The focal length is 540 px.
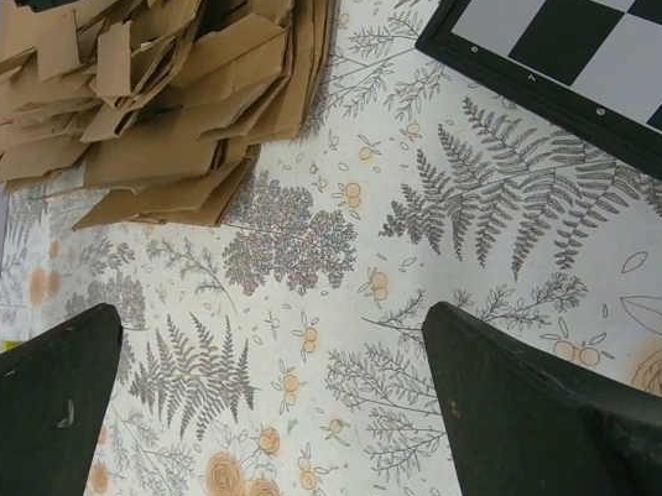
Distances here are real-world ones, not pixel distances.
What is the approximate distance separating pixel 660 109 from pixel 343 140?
0.173 meters

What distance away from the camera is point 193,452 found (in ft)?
1.325

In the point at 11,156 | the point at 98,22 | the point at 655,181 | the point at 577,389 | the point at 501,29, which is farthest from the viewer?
the point at 11,156

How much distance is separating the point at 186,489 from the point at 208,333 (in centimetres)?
12.3

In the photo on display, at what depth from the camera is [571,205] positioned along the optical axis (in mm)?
264

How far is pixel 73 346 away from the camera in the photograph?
0.110m

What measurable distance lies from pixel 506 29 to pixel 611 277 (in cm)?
12.8

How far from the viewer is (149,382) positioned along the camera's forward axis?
446 mm

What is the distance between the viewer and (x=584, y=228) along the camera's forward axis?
0.852ft

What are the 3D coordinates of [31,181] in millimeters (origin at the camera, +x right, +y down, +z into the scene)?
(-324, -72, 546)

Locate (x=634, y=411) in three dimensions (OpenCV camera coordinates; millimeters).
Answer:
(41, 22, 77)

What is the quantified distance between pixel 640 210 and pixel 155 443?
1.253 feet

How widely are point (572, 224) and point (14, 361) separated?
0.799 feet

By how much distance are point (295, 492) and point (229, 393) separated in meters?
0.084

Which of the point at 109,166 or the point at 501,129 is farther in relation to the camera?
the point at 109,166

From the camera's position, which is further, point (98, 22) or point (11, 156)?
point (11, 156)

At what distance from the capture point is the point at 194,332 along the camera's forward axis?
0.416 meters

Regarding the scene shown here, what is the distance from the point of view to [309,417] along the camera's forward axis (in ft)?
1.122

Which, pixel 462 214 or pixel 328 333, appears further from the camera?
pixel 328 333

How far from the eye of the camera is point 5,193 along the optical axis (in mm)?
594

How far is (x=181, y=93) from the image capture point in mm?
425

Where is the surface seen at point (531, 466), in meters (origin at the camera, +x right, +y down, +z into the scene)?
(0.033, 0.036, 0.092)

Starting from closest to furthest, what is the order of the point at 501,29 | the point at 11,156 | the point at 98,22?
the point at 501,29 < the point at 98,22 < the point at 11,156
